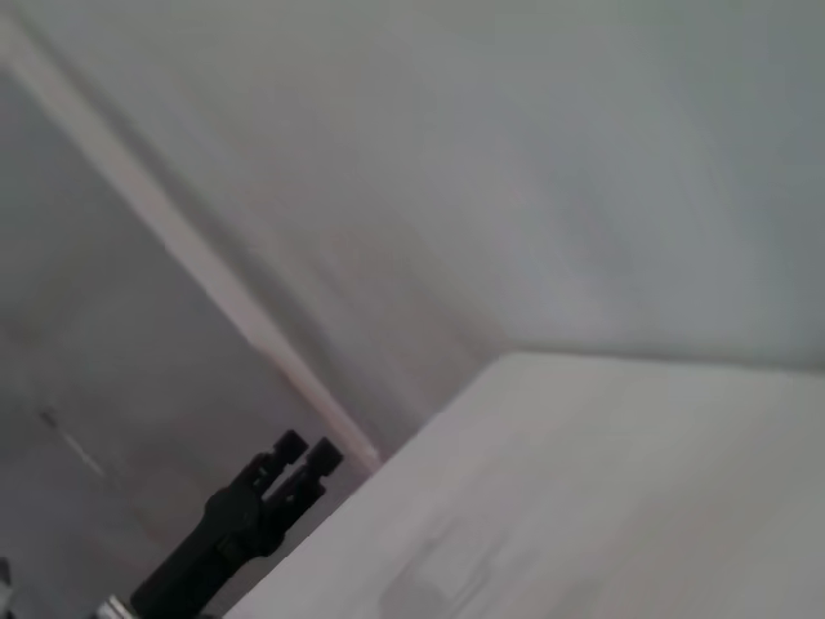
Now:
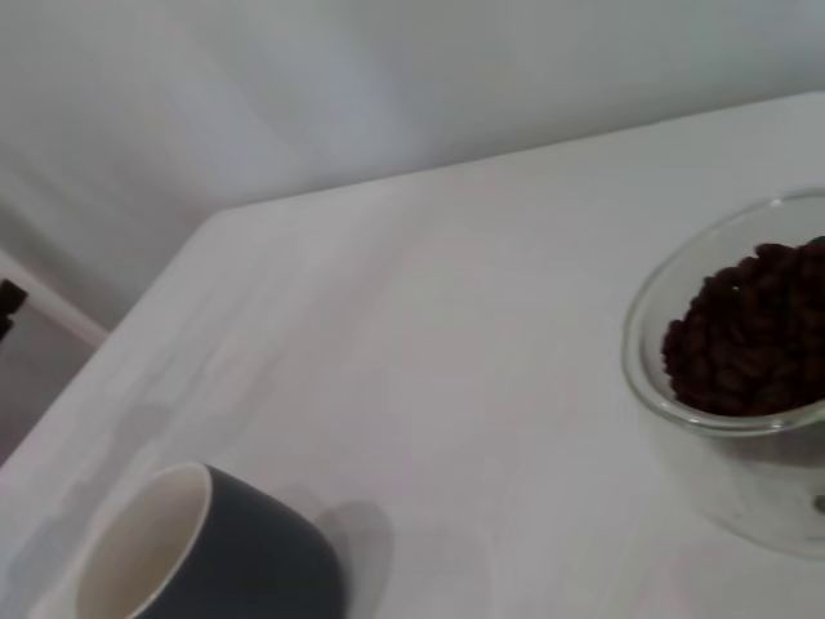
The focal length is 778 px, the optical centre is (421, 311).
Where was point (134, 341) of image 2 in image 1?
[409, 476]
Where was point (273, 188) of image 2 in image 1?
[586, 345]
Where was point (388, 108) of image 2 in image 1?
[773, 297]
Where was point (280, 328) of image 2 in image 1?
[593, 525]
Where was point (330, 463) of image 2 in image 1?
out of view
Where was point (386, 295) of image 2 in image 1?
[751, 533]
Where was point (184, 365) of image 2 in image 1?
[467, 530]
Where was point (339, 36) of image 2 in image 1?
[736, 213]
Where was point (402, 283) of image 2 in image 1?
[777, 523]
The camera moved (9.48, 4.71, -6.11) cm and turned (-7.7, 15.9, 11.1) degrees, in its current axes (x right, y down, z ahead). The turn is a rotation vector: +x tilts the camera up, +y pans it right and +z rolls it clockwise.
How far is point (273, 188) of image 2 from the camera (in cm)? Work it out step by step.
Same point in image 1: (586, 345)
Lens distortion: small
With the camera's turn undone = (586, 345) rotated by (7.7, -15.9, -11.1) degrees = (362, 229)
Shift in x = 362 - 273 = 89 px
Pixels from centre = 362 - 421 = -59 px
Depth = (focal length * move right - pixels from centre * move ahead) / shift = (778 * 9.48 - (-59) * (-6.11)) / 89 = (7375.44 - 360.49) / 89 = 7014.95 / 89 = 78.8 cm
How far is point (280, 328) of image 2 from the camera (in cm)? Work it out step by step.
Same point in image 1: (593, 525)
Lens distortion: small
With the camera's turn undone = (593, 525) rotated by (7.7, -15.9, -11.1) degrees = (400, 397)
Shift in x = 400 - 280 = 120 px
Pixels from centre = 400 - 421 = -21 px
Depth = (focal length * move right - pixels from centre * move ahead) / shift = (778 * 9.48 - (-21) * (-6.11)) / 120 = (7375.44 - 128.31) / 120 = 7247.13 / 120 = 60.4 cm
